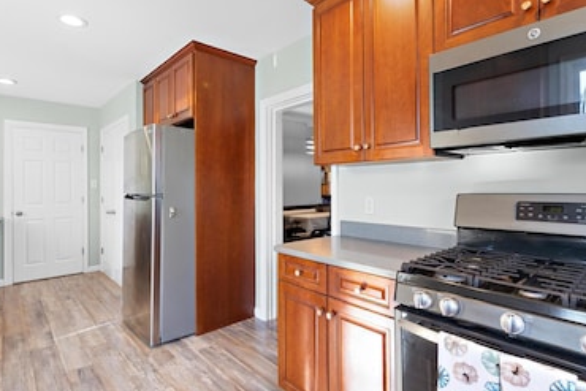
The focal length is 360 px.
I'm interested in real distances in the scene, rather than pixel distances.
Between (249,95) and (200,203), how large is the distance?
1122 millimetres

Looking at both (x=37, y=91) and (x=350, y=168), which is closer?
(x=350, y=168)

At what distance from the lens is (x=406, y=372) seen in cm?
138

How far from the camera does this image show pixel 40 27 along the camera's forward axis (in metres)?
2.60

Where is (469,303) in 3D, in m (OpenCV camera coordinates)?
(0.56, 0.34, 1.18)

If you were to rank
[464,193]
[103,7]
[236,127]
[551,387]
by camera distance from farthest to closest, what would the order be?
[236,127] → [103,7] → [464,193] → [551,387]

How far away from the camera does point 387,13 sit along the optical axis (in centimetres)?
178

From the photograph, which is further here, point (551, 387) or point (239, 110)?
point (239, 110)

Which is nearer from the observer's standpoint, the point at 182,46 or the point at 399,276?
the point at 399,276

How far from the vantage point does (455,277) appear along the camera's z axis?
49.1 inches

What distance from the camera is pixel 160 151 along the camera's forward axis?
2776 mm

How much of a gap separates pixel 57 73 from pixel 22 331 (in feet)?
8.23

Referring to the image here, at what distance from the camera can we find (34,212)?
183 inches

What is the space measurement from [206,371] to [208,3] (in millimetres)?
2439

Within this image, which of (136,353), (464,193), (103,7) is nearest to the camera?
(464,193)

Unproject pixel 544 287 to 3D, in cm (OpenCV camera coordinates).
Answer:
(75, 27, 112)

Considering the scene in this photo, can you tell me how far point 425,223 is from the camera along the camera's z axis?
78.0 inches

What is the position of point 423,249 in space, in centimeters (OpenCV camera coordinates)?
(68, 28, 192)

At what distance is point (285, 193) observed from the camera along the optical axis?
4.93m

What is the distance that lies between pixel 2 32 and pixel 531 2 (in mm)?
3425

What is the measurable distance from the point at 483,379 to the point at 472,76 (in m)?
1.09

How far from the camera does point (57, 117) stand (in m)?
4.85

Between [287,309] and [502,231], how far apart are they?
3.75 ft
